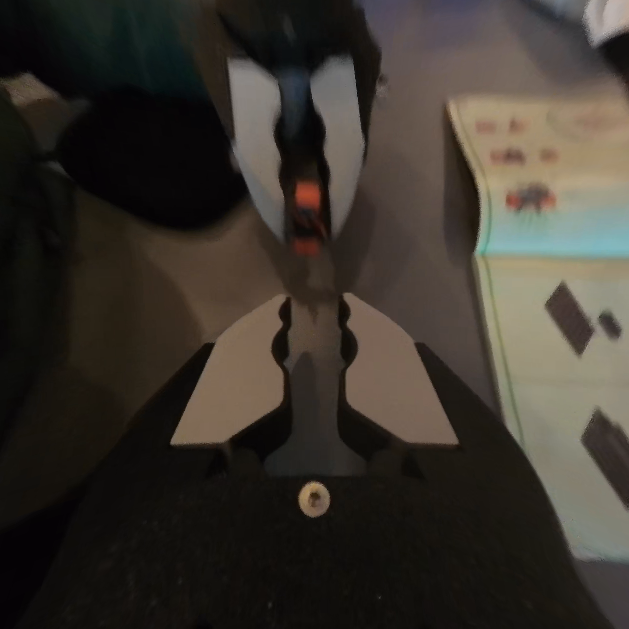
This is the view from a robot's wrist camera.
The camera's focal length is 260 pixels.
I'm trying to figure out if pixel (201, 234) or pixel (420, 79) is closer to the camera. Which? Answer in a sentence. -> Pixel (201, 234) is closest.
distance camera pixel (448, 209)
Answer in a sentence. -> It's about 23.3 cm away.
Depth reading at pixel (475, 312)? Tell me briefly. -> Roughly 20.3 cm from the viewpoint.
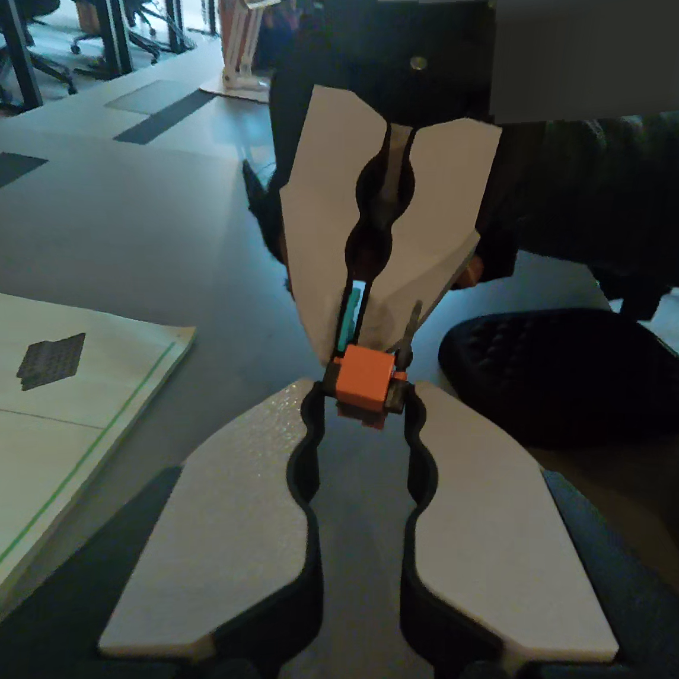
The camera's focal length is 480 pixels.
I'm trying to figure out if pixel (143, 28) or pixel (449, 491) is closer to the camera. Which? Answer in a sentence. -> Pixel (449, 491) is closest.
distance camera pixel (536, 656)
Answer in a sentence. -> It's about 5.4 cm away.
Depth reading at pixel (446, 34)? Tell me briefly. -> Roughly 17.9 cm from the viewpoint.
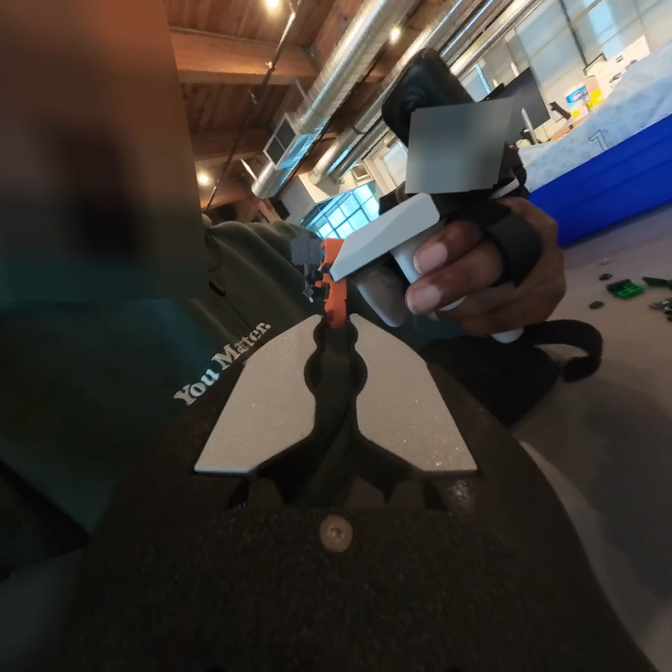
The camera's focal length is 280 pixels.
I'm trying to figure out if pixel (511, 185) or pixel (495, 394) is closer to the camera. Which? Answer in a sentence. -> Pixel (511, 185) is closest.
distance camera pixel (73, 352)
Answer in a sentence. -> It's about 22.4 cm away.
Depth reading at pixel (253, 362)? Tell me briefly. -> Roughly 9.5 cm from the viewpoint.
